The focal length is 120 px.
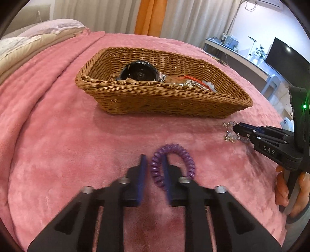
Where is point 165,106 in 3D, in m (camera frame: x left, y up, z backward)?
(-0.014, 0.028, -0.150)

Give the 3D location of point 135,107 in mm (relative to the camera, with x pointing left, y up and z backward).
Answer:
(24, 26, -148)

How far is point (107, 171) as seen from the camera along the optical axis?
0.343 ft

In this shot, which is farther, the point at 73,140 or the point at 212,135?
the point at 212,135

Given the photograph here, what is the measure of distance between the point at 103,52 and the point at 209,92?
0.653 feet

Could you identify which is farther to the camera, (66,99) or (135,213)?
(66,99)

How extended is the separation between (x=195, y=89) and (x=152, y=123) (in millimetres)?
70

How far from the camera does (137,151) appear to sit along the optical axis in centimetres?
12.7

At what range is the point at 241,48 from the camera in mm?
1367

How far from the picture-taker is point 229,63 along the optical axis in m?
1.57

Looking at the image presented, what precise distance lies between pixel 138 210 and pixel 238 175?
0.447 ft

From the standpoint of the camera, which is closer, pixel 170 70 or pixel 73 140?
pixel 73 140

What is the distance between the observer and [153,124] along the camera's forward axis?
0.515 ft

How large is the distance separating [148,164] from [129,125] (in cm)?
5.5

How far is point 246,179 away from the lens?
0.12 meters

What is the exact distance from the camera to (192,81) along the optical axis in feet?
0.73

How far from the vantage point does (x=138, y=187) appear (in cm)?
7.0
